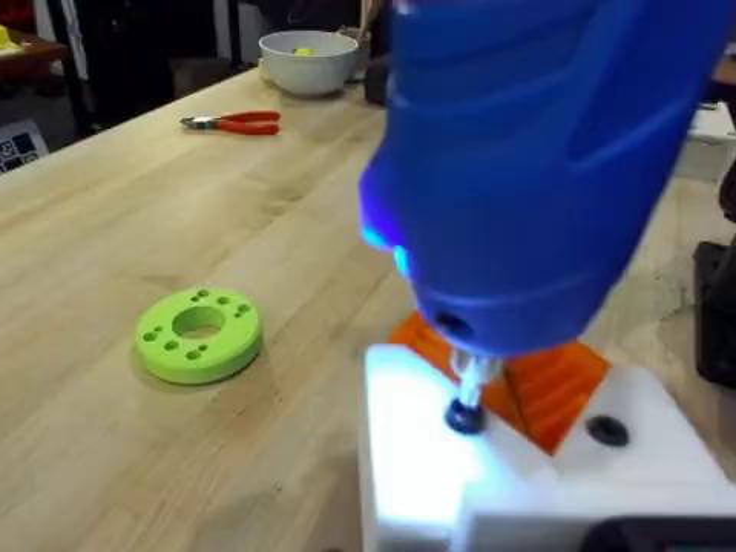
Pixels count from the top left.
depth of the spot at (247,293) = 45.9 cm
viewer distance to the spot at (60,103) = 338.0 cm
the spot at (28,345) depth from viewpoint = 39.3 cm
the spot at (95,381) z-depth = 37.1 cm
depth to the spot at (351,374) = 39.2 cm
straight-line distance the spot at (247,293) to the spot at (95,381) = 13.6 cm
the spot at (149,454) observed depth = 32.8 cm
